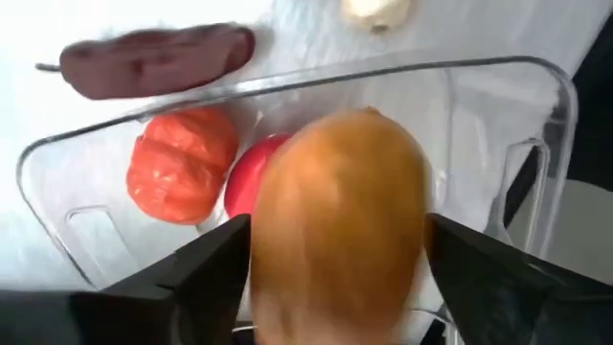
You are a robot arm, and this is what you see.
To line the gripper up with the red apple @ (241, 188), it needs to move 5 centimetres to the left.
The axial distance from the jaws to the red apple @ (241, 188) is 8 centimetres.
